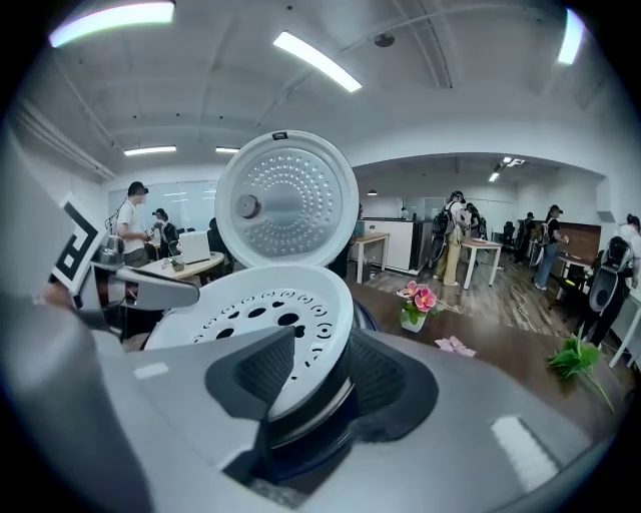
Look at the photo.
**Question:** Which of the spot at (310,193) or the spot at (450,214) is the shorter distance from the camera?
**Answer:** The spot at (310,193)

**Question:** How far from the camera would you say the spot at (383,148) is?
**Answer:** Approximately 2.38 m

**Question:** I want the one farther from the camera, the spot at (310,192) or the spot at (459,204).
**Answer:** The spot at (459,204)

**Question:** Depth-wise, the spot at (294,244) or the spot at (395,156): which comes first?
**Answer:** The spot at (294,244)

